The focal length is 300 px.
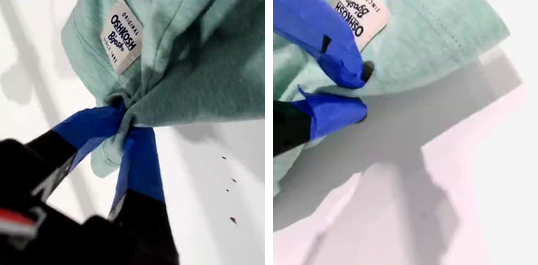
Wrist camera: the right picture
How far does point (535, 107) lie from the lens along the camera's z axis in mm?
127

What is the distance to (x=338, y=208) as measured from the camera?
0.464ft

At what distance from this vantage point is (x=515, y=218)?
0.113m

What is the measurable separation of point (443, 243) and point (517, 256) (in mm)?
25

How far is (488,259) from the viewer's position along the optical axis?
111 mm

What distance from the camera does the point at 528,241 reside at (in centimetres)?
10.9

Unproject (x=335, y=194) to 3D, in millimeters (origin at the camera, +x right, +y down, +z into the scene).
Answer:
(-34, 32, 145)

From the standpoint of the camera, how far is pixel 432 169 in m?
0.132

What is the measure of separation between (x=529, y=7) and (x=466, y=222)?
11.3 centimetres

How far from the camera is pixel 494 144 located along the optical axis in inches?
4.98

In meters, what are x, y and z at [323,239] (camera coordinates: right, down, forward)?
(-0.037, 0.052, 0.138)

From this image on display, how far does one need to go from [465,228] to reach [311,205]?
7.4 cm

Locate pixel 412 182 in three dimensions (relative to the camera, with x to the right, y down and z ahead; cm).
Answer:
(0.3, 2.4, 13.3)

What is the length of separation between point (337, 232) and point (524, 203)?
0.078 m

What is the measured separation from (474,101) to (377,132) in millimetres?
50

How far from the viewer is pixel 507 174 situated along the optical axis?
120 millimetres

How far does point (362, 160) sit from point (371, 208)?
0.99 inches

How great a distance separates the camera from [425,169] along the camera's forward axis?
133mm
